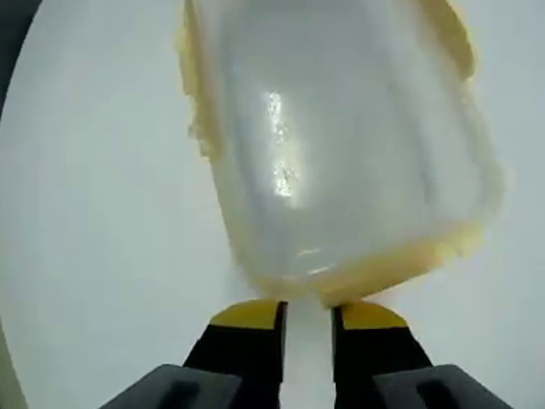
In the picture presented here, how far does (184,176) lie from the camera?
17.4 cm

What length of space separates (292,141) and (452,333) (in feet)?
0.519

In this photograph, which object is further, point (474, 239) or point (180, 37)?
point (180, 37)

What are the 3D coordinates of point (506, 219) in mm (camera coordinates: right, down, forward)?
(153, 16, 153)

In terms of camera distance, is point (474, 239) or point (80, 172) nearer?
point (474, 239)

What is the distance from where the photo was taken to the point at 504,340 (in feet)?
0.479

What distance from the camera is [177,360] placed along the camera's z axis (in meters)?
0.165

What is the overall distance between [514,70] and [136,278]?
0.314 metres

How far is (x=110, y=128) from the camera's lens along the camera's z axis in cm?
18.2

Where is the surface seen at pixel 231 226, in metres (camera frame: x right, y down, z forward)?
(-0.023, 0.013, 0.166)

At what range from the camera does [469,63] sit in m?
0.163

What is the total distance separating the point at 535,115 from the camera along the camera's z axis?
0.155 meters

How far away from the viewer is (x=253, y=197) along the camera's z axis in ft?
0.514

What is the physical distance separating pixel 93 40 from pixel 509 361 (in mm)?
417

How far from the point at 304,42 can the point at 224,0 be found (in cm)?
7.1

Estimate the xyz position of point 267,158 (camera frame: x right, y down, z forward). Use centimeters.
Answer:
(-0.3, -2.6, 16.5)

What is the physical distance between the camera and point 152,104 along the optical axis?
0.180 metres

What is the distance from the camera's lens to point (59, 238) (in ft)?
0.588

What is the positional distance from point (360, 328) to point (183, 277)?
0.113 m

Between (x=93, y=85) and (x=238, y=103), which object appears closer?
(x=238, y=103)

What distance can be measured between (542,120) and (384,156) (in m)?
0.151
